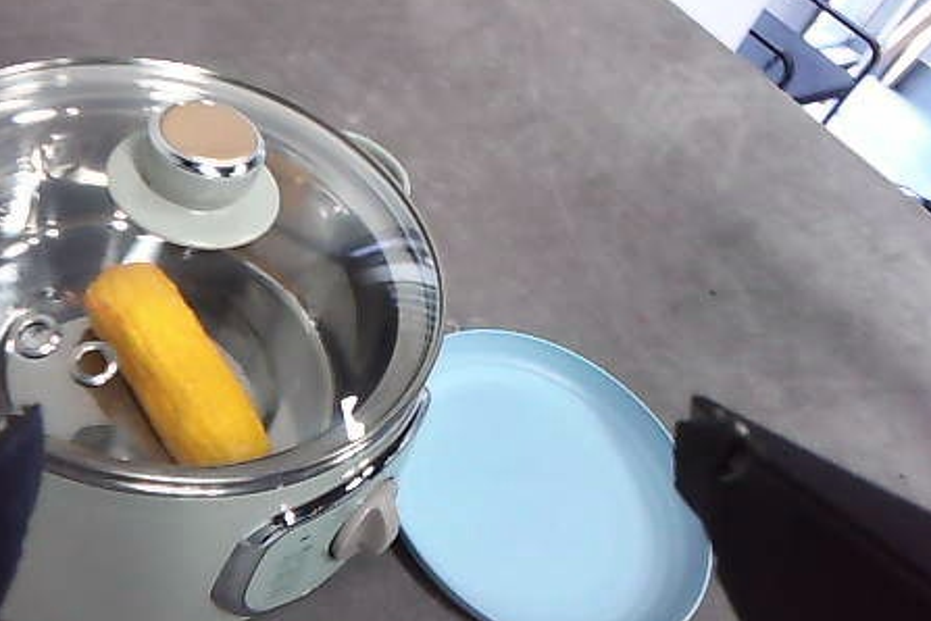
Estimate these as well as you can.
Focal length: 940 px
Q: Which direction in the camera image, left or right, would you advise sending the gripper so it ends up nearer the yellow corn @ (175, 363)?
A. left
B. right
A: A.
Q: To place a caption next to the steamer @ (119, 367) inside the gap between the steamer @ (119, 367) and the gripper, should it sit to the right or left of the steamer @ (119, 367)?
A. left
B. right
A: B.
